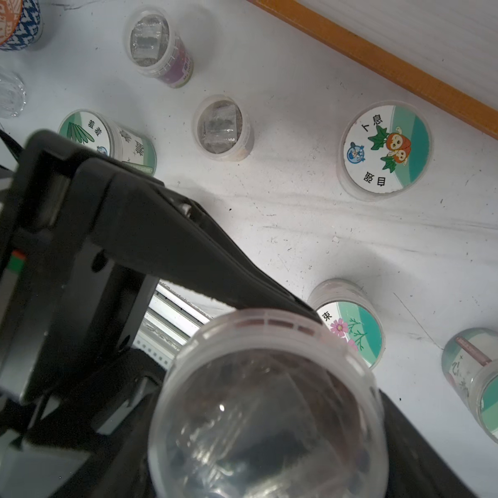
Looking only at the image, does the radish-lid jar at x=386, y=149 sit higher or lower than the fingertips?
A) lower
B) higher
B) higher

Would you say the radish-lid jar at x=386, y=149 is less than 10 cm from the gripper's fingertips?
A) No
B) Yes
A) No

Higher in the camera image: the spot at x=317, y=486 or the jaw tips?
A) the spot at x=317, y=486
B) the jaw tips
B) the jaw tips

